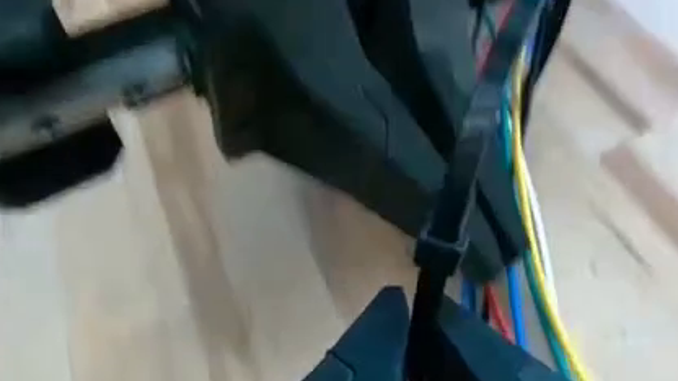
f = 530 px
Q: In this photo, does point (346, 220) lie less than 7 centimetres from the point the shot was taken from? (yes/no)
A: no
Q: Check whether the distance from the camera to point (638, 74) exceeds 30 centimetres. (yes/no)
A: no
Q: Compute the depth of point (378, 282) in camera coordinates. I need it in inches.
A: approximately 6.2 inches
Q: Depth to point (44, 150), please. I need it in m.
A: approximately 0.137 metres
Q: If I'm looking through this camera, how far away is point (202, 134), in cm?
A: approximately 21.2 centimetres
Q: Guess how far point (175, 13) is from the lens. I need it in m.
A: approximately 0.125 metres
